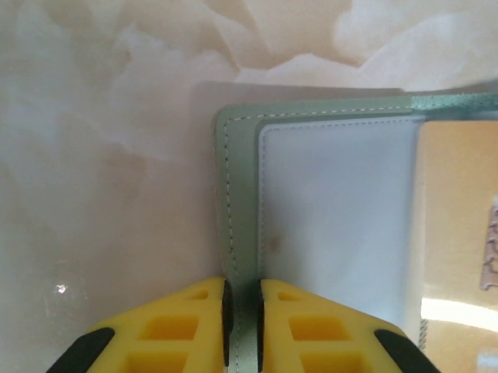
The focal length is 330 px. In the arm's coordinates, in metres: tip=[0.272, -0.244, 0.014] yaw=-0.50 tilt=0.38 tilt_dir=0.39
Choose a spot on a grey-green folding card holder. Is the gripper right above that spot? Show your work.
Grey-green folding card holder: at (242, 126)
Spot straight below the gripper: (243, 293)
Error right in the picture: about -0.001 m
Error up in the picture: about 0.047 m
Picture right, in the arm's axes = (cos(yaw), sin(yaw)) = (cos(-0.50), sin(-0.50)) = (0.878, -0.479)
Picture up, in the arm's axes = (-sin(yaw), cos(yaw)) = (0.479, 0.878)
Move = error right * picture right + error up * picture up = -0.001 * (0.878, -0.479) + 0.047 * (0.479, 0.878) = (0.022, 0.042) m
Goal = tip + move = (0.272, -0.244) + (0.022, 0.042) = (0.294, -0.202) m
Length of the move = sqrt(0.022^2 + 0.042^2) = 0.047 m
Lined up (within 0.02 m)? 0.047 >= 0.02, so no
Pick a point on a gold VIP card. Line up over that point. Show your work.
Gold VIP card: at (464, 222)
Spot straight below the gripper: (243, 293)
Error right in the picture: about 0.064 m
Error up in the picture: about 0.020 m
Picture right, in the arm's axes = (cos(yaw), sin(yaw)) = (cos(-0.50), sin(-0.50)) = (0.878, -0.479)
Picture up, in the arm's axes = (-sin(yaw), cos(yaw)) = (0.479, 0.878)
Move = error right * picture right + error up * picture up = 0.064 * (0.878, -0.479) + 0.020 * (0.479, 0.878) = (0.066, -0.013) m
Goal = tip + move = (0.272, -0.244) + (0.066, -0.013) = (0.338, -0.257) m
Length of the move = sqrt(0.066^2 + (-0.013)^2) = 0.067 m
Lined up before the move (within 0.02 m)? 0.067 >= 0.02, so no
